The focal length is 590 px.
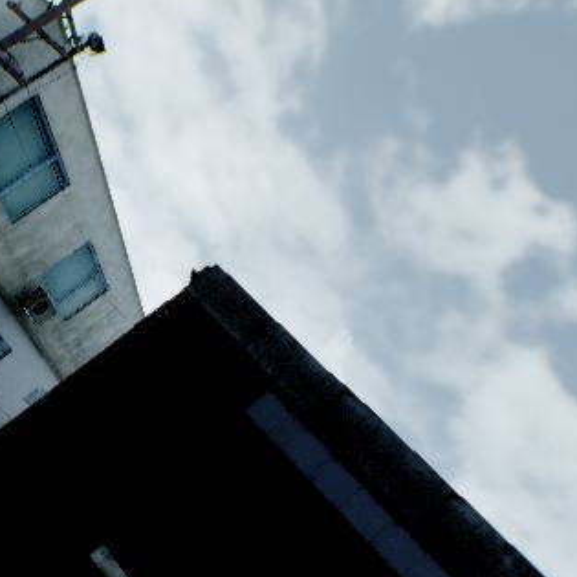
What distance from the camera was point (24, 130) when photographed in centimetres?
1692

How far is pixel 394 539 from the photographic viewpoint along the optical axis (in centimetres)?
598

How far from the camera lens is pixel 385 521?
6.07 meters

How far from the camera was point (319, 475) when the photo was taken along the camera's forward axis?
6272 millimetres

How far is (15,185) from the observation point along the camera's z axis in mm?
17641

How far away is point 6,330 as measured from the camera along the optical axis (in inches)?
839

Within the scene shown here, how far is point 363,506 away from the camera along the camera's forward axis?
614 cm

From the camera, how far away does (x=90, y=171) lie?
1960cm

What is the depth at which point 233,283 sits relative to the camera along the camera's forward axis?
9.05 m
